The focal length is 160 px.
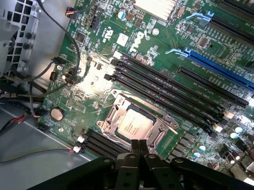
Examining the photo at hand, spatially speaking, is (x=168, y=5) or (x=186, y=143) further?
(x=186, y=143)

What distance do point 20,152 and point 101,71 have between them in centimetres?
15.3

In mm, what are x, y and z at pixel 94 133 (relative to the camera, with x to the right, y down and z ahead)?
(-49, 55, 236)

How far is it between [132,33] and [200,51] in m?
0.08

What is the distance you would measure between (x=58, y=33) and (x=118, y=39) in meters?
0.10

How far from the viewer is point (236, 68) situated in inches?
6.99

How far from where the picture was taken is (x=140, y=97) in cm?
21.0

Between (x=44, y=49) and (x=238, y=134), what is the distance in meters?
0.30

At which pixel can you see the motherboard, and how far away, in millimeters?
(99, 91), 220 millimeters

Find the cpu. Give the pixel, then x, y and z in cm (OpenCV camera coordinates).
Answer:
[135,125], at (1.1, 3.9, 21.3)

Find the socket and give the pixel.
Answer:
(114, 112)

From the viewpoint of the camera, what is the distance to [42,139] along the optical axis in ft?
0.79

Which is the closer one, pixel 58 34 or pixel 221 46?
pixel 221 46

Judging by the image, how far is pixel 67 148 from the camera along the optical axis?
247 mm

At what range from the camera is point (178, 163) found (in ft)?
0.32

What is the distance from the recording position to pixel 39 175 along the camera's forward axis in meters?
0.19

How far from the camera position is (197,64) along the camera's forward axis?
0.18 m

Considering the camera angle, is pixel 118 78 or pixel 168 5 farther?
pixel 118 78

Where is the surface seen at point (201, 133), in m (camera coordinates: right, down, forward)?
(0.100, 0.048, 0.206)

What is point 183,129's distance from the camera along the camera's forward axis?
0.21m
